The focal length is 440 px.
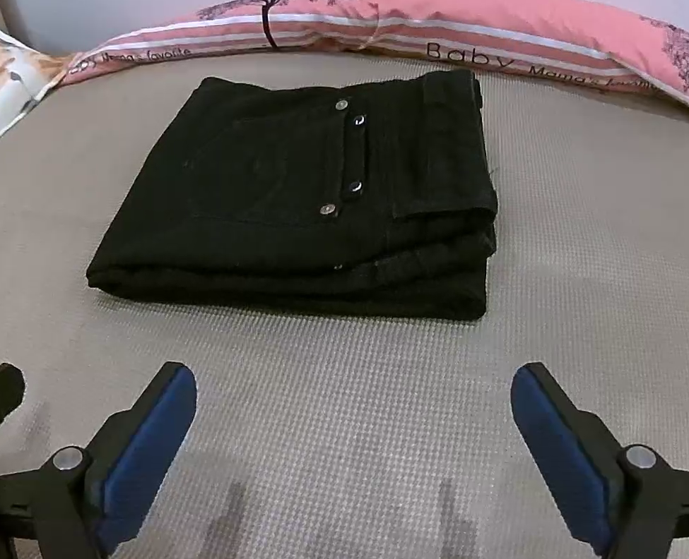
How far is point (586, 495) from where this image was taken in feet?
0.23

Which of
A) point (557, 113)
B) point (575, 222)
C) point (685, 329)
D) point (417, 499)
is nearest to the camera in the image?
point (417, 499)

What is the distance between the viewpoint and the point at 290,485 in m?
0.19

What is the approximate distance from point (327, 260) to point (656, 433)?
0.21 m

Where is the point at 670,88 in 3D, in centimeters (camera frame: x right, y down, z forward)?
(34.5, -19.5, 33.1)

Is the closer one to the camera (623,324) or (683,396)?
(683,396)

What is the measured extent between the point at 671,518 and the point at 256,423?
0.19 meters

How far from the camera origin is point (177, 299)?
0.26 m

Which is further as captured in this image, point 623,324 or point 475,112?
point 475,112

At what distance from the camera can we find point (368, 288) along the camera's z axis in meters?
0.23

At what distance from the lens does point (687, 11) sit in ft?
1.23

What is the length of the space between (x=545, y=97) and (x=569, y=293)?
0.25 meters

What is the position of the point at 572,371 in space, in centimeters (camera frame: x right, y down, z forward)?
(12.3, 5.2, 21.0)

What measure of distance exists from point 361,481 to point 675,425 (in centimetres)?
17.3

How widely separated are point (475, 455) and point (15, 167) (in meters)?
0.55

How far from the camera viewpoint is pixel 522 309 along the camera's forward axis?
23.8 cm

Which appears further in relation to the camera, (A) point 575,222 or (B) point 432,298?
(A) point 575,222

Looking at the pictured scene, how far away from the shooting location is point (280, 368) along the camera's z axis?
233mm

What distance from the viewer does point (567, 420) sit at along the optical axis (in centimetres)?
8.3

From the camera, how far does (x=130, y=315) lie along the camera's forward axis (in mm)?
261

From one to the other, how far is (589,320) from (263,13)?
0.45 m

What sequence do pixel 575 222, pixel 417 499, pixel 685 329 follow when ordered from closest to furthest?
pixel 417 499 < pixel 685 329 < pixel 575 222

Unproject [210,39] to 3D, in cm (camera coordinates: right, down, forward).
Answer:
(-16.9, -29.7, 46.6)
